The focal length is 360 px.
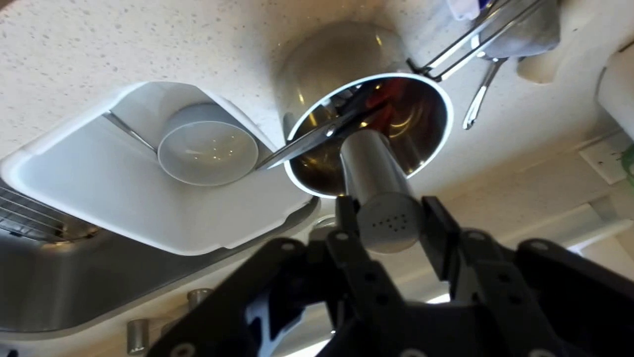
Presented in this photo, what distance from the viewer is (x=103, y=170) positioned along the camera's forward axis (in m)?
0.611

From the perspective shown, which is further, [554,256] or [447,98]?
[447,98]

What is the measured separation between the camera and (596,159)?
0.671 metres

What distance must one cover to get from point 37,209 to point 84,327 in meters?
0.266

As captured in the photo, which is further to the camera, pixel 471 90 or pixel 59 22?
pixel 471 90

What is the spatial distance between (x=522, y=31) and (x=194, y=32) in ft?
1.091

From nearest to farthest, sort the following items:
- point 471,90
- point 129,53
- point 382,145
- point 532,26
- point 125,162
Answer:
point 382,145 < point 129,53 < point 532,26 < point 471,90 < point 125,162

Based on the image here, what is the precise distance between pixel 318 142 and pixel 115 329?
73.5 cm

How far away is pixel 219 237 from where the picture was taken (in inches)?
27.24

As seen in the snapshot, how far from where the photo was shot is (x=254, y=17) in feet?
1.104

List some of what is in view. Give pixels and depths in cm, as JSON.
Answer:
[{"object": "silver cylinder", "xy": [373, 161], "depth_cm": 17.9}, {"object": "pale bowl", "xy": [208, 158], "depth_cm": 71.8}, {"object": "pivoted metal utensil", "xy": [309, 143], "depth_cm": 34.4}, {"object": "white tub", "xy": [114, 190], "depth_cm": 61.2}]

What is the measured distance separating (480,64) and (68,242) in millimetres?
950

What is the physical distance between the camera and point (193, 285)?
739 mm

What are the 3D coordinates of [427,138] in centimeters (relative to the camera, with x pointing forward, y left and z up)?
(40.1, -12.0, 4.6)

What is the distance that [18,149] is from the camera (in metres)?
0.404

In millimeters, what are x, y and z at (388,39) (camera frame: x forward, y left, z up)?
(359, -68, 139)

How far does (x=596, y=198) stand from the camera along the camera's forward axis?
2.114ft

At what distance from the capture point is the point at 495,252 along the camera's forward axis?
11.7cm
